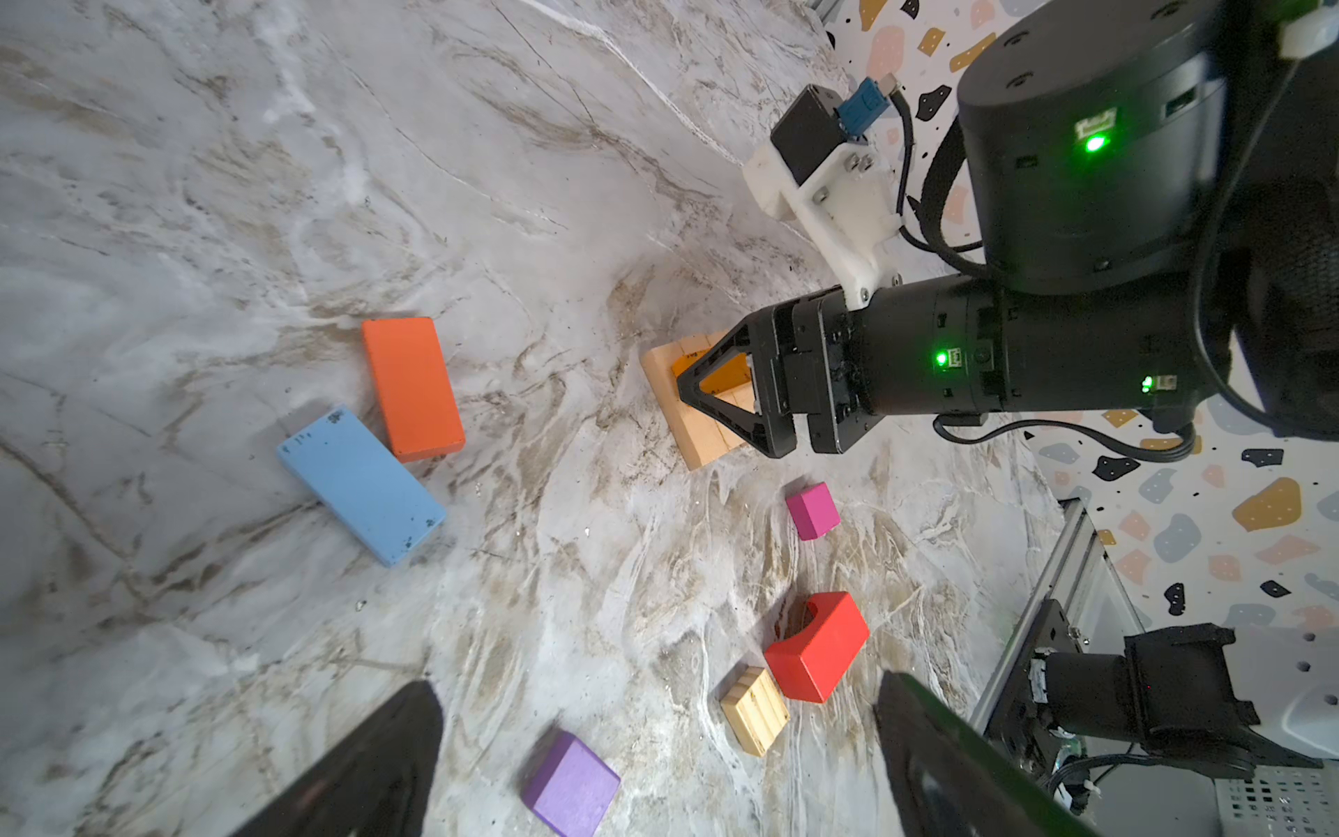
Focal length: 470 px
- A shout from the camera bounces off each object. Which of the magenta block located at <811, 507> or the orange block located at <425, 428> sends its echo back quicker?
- the orange block
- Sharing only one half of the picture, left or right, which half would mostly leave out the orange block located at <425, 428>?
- right
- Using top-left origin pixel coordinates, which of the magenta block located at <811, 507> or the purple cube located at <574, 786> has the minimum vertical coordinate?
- the magenta block
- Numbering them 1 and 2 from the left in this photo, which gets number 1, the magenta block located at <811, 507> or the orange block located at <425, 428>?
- the orange block
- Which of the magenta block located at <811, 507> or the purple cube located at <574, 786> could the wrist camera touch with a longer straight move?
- the magenta block
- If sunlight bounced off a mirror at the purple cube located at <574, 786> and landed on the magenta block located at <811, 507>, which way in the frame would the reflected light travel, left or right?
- right
